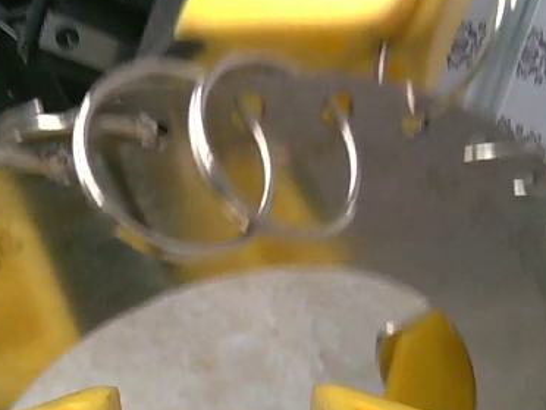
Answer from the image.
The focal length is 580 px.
1. how far away is the surface at (x=21, y=102) from the camera in this shot
Use m.
around 0.231 metres
2. Guess how far the surface at (x=137, y=34) is from the lens. Use m.
around 0.148 metres
3. Check if the surface at (x=181, y=309) is closer to camera than the surface at (x=542, y=2). Return a boolean.
true
4. what is distance of the surface at (x=301, y=304) to the camera
Use m.
around 0.609 metres
5. How far is the surface at (x=542, y=56) from me, looking through this camera? Use m.
around 0.843 metres
